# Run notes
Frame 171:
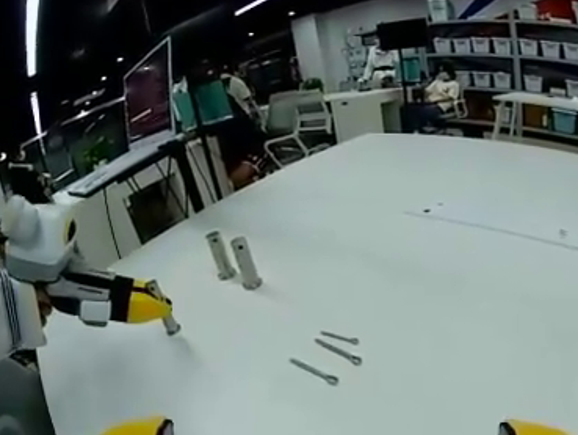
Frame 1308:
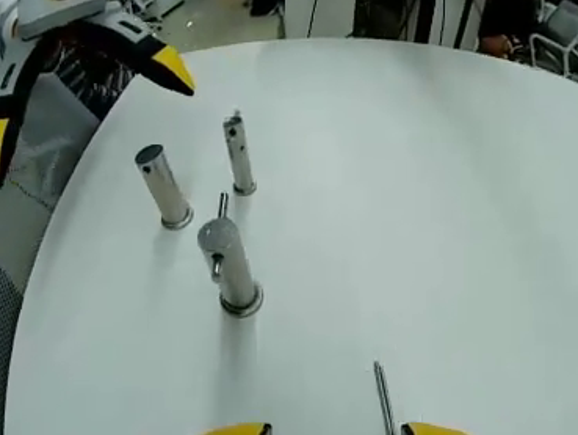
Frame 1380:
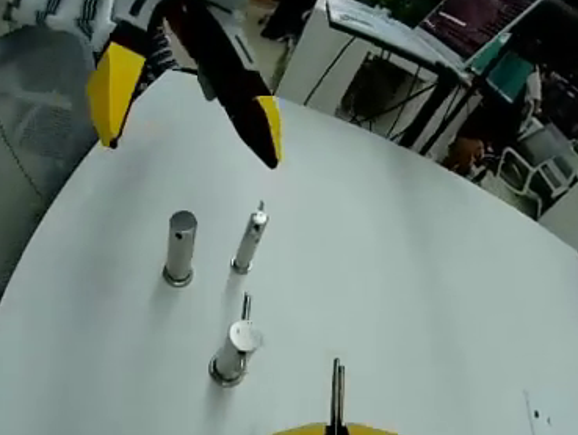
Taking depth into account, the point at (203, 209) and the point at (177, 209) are 0.025 m apart.
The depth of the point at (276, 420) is 0.204 m.
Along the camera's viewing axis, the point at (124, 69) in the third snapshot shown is 0.120 m out.
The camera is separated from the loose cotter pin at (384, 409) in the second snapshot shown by 0.145 m.
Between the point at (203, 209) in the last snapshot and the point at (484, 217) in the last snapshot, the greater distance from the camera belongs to the point at (484, 217) in the last snapshot.
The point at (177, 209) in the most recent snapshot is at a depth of 0.308 m.
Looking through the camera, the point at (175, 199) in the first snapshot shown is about 2.341 m away.
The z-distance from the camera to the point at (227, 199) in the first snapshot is 0.794 m.
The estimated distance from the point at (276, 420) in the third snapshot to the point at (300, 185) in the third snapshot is 0.264 m.
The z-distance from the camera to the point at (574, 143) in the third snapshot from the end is 3.235 m.
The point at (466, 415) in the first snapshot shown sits 0.184 m from the camera.
